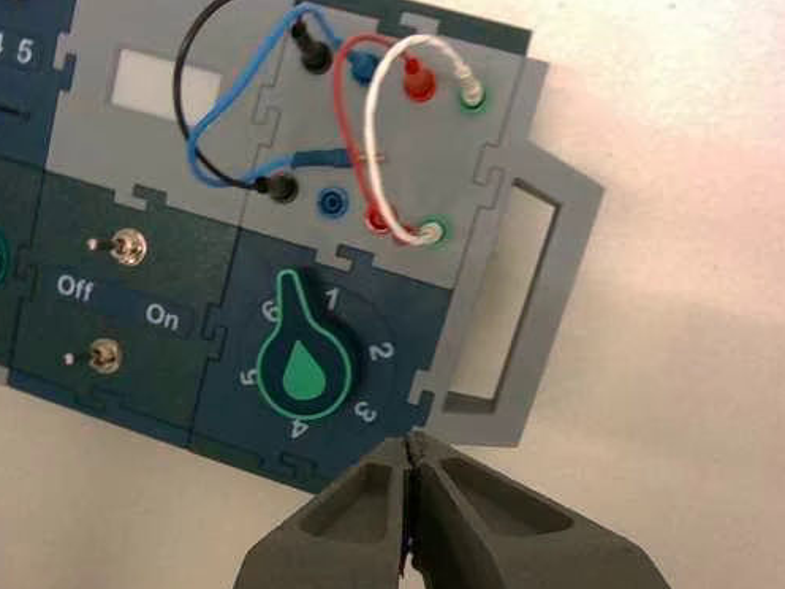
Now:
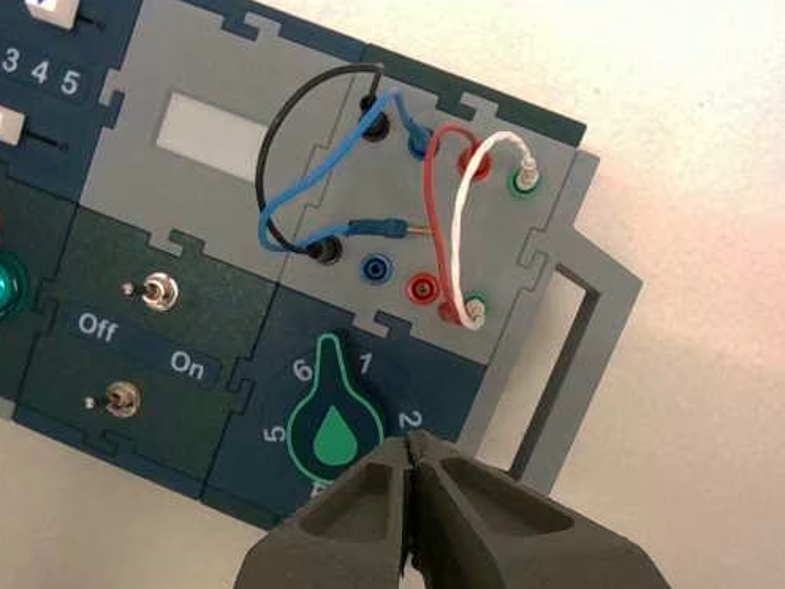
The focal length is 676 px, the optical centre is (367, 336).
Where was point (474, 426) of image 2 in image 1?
[445, 352]
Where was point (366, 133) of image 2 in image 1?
[308, 65]
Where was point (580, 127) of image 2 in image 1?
[525, 34]
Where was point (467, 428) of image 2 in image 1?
[439, 354]
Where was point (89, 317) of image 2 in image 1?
[67, 279]
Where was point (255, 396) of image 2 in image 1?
[229, 341]
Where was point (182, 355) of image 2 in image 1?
[157, 307]
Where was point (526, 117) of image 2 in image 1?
[470, 32]
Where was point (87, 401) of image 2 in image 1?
[67, 358]
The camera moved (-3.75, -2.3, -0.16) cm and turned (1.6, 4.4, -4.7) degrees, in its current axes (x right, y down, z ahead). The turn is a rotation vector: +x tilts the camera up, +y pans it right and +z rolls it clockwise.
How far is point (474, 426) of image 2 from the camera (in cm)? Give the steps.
Same point in image 1: (445, 352)
Lens distortion: small
Corrected for the turn = (445, 352) rotated by (-1.6, -4.4, 4.7) degrees = (391, 375)
Disparity in x = 391 - 474 = -83 px
Pixels from centre = 391 - 367 = 24 px
Depth = (focal length * move right - pixels from centre * move ahead) / disparity = (676 * (-3.75) - 24 * (-0.16)) / (-83) = (-2535 - (-3.84)) / (-83) = -2531.16 / (-83) = 30.5 cm
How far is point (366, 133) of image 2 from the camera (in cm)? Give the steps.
Same point in image 1: (308, 65)
Lens distortion: small
Corrected for the turn = (308, 65) rotated by (-1.6, -4.4, 4.7) degrees = (278, 78)
Disparity in x = 278 - 366 = -88 px
Pixels from centre = 278 - 367 = -89 px
Depth = (focal length * move right - pixels from centre * move ahead) / disparity = (676 * (-3.75) - (-89) * (-0.16)) / (-88) = (-2535 - 14.24) / (-88) = -2549.24 / (-88) = 29.0 cm
